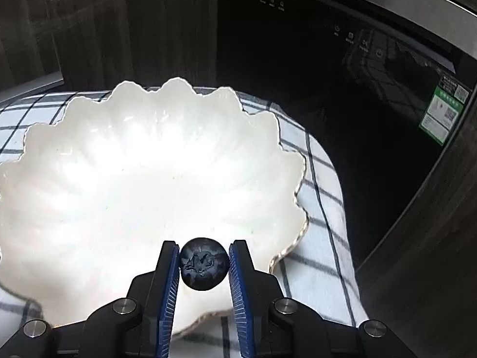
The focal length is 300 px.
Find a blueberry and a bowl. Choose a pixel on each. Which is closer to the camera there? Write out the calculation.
Blueberry: at (204, 263), depth ≈ 10.5 cm
Bowl: at (54, 174), depth ≈ 30.3 cm
Comparison: 10.5 < 30.3
Answer: blueberry
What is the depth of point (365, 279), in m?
0.53
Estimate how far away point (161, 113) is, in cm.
34.9
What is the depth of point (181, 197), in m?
0.30
